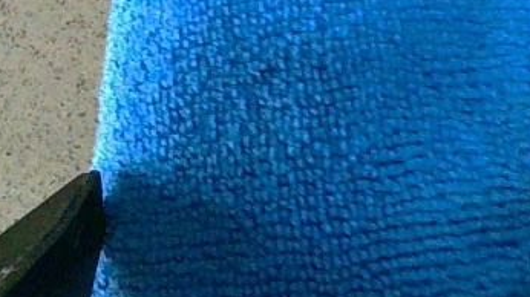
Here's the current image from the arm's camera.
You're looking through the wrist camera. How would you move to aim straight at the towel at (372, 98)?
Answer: 0 cm to the right / 2 cm up
